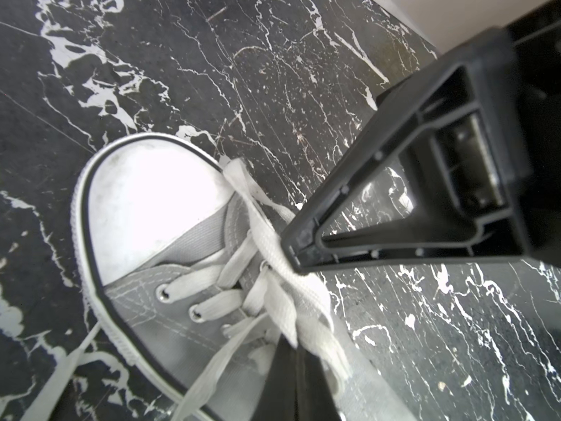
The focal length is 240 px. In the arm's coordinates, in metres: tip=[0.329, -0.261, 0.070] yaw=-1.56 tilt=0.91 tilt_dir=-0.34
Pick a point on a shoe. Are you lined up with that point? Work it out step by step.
Shoe: at (197, 294)
Where the gripper would land, going straight down: (258, 330)
Gap right in the picture ~ -0.039 m
Gap up in the picture ~ 0.017 m
Picture right, in the arm's axes = (cos(yaw), sin(yaw)) = (cos(-1.56), sin(-1.56)) = (0.011, -1.000)
Picture up, in the arm's axes = (-sin(yaw), cos(yaw)) = (1.000, 0.011)
Move = gap right * picture right + gap up * picture up = -0.039 * (0.011, -1.000) + 0.017 * (1.000, 0.011) = (0.017, 0.039) m
Goal = tip + move = (0.329, -0.261) + (0.017, 0.039) = (0.346, -0.222) m
Length of the move = sqrt(0.017**2 + 0.039**2) = 0.043 m
Lined up (within 0.02 m)? 0.043 >= 0.02, so no
